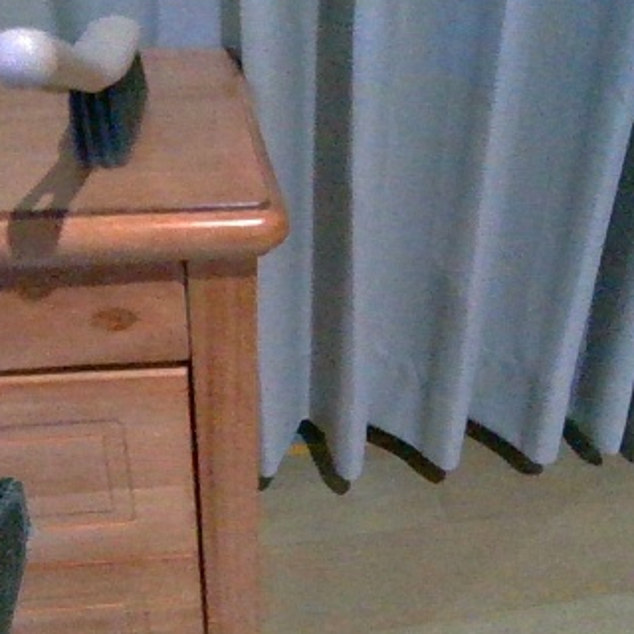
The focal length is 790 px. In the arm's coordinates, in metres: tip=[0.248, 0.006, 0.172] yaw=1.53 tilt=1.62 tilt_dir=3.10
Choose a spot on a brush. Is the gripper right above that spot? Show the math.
Brush: at (100, 70)
Spot straight below the gripper: below the image
Error right in the image: about -0.106 m
Error up in the image: about 0.366 m
Image right, in the arm's axes = (cos(yaw), sin(yaw)) = (cos(1.53), sin(1.53)) = (0.041, 0.999)
Image up, in the arm's axes = (-sin(yaw), cos(yaw)) = (-0.999, 0.041)
Move = error right * image right + error up * image up = -0.106 * (0.041, 0.999) + 0.366 * (-0.999, 0.041) = (-0.370, -0.091) m
Goal = tip + move = (0.248, 0.006) + (-0.370, -0.091) = (-0.122, -0.085) m
Length of the move = sqrt((-0.370)^2 + (-0.091)^2) = 0.381 m
Lined up (within 0.02 m)? 0.381 >= 0.02, so no
